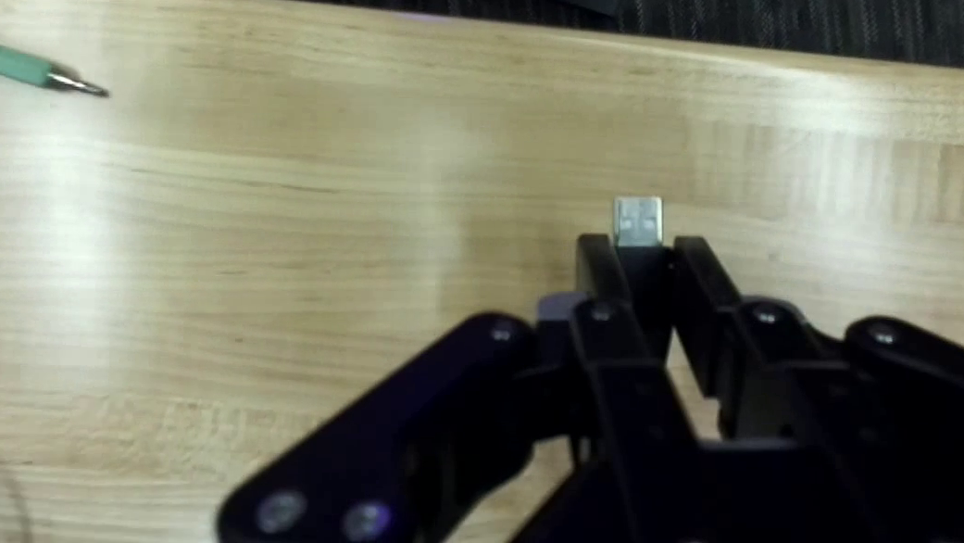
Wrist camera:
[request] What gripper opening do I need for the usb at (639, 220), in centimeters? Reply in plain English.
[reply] 1.2 cm
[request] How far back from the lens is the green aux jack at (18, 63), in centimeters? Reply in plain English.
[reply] About 20.8 cm.
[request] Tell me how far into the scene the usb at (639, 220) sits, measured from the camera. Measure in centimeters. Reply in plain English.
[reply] It's 16.9 cm away.
